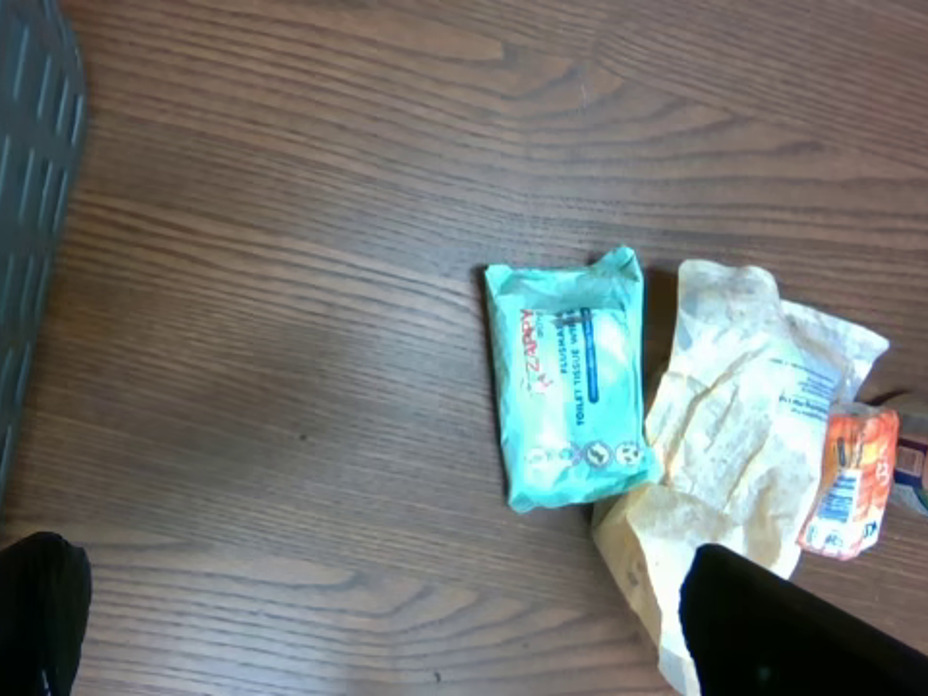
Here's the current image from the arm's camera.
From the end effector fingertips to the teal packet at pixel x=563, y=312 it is two hundred thirty-five millimetres.
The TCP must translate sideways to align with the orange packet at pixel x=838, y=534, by two hundred thirty millimetres to the right.
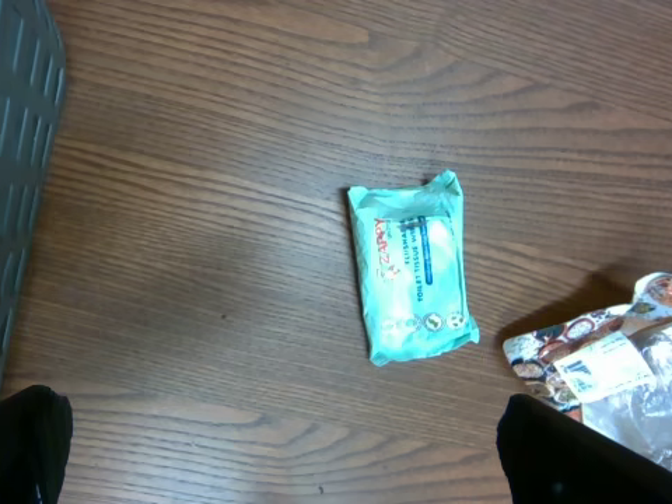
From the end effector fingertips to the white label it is three hundred fourteen millimetres.
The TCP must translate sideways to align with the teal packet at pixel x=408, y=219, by eighty-seven millimetres to the right.
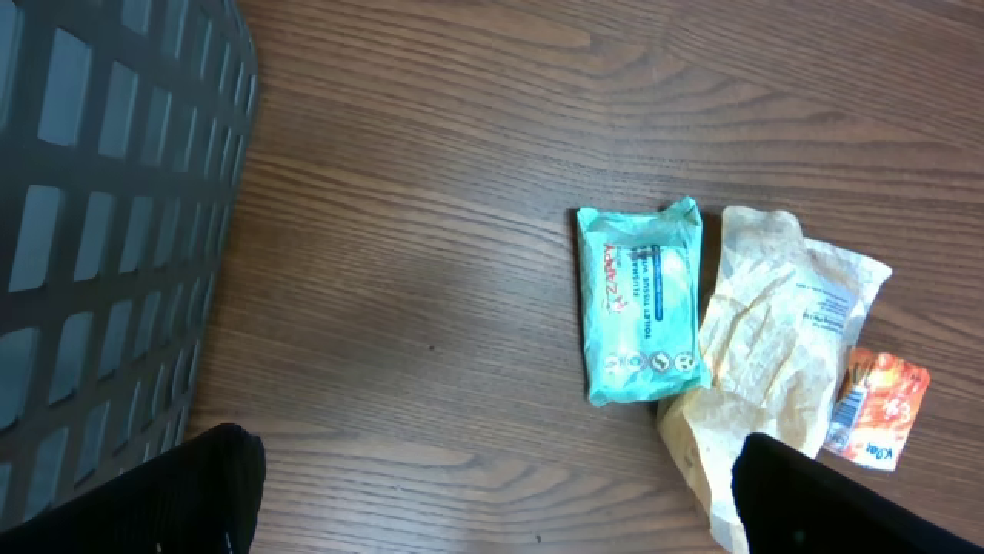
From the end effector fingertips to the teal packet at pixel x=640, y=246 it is two hundred thirty-five millimetres.
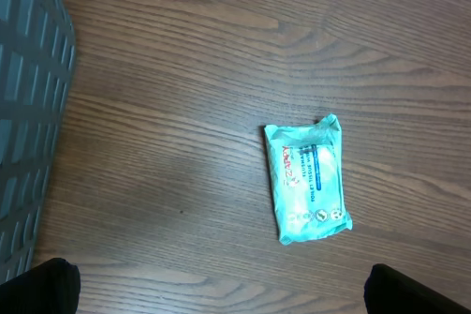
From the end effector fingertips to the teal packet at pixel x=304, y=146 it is two hundred thirty-nine millimetres.
